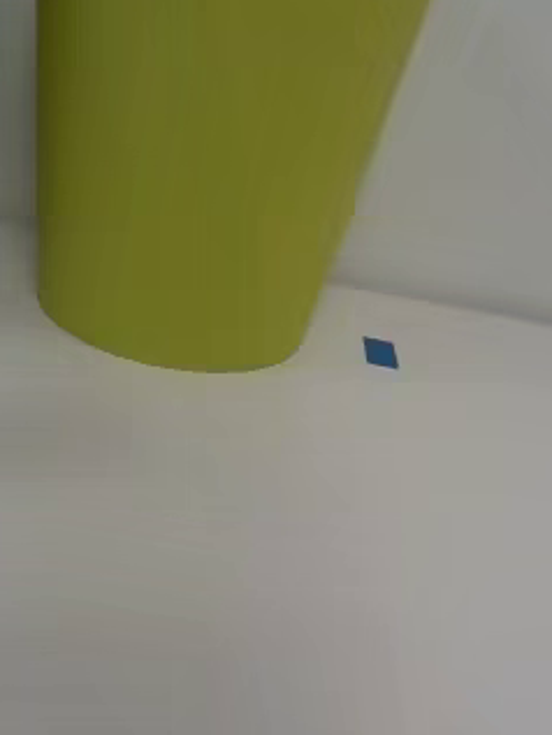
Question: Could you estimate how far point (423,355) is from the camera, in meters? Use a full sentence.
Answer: Seen from the camera, point (423,355) lies at a depth of 0.558 m.

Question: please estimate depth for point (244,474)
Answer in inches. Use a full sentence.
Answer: The distance from the camera to point (244,474) is 15.5 in.

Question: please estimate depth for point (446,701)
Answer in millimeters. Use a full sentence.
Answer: Point (446,701) lies at roughly 299 mm from the camera.

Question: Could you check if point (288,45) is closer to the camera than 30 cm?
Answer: no

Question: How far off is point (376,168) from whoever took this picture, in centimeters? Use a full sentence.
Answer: Point (376,168) has a depth from the camera of 60.1 cm.

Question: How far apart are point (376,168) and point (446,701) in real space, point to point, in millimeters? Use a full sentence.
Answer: The distance separating point (376,168) and point (446,701) is roughly 381 mm.

